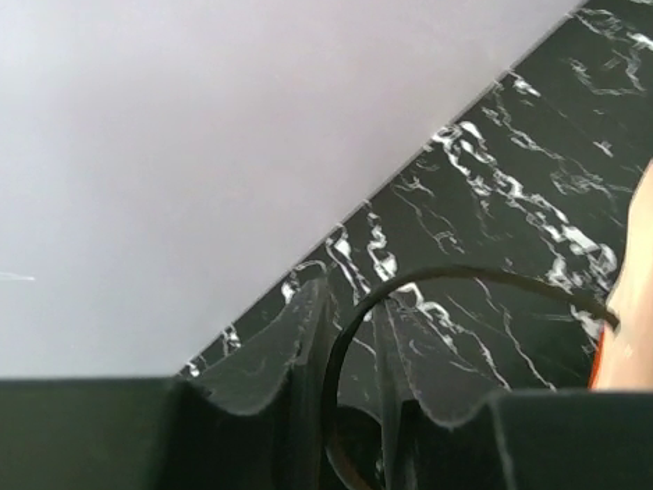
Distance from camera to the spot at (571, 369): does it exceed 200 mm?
Yes.
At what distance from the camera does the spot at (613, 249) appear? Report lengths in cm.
About 42.3 cm.
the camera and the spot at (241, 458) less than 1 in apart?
No.
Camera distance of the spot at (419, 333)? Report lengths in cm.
About 10.3 cm.
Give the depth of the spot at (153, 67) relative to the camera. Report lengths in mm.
About 367 mm.
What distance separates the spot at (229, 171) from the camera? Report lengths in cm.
About 46.5 cm.
